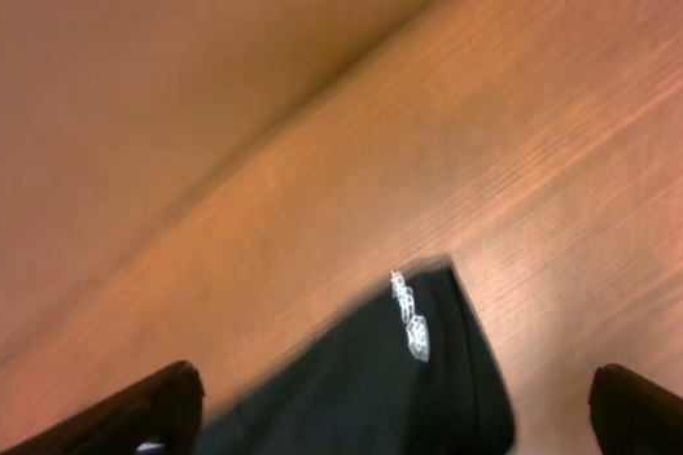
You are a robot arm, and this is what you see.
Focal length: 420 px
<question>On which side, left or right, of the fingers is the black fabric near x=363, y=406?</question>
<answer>Left.</answer>
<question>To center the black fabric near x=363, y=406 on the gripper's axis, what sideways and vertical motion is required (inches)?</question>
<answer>Left: 0.8 in / down: 5.6 in.</answer>
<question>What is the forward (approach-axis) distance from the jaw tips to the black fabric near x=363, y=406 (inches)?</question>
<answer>5.0 in.</answer>
